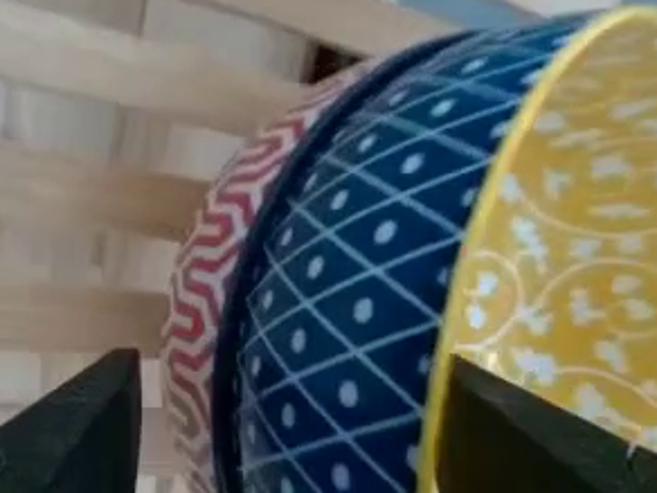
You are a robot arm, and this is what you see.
Need depth of the surface at <176, 48> from the camera. Approximately 158 millimetres.
Guess how far the surface at <181, 260> is from the lens. Approximately 126 millimetres.
depth from camera for the surface at <97, 257> Approximately 152 millimetres.
Is the surface at <633, 248> less than 300 millimetres out from the lens? Reply YES or NO. YES.
Length of the straight line joining the surface at <181, 260> and the surface at <97, 257>? Approximately 35 millimetres.
Tell me the distance from the viewpoint to the surface at <478, 73>. Approximately 107 millimetres.
the camera and the surface at <118, 194> less than 98 millimetres apart? Reply YES or NO. NO.
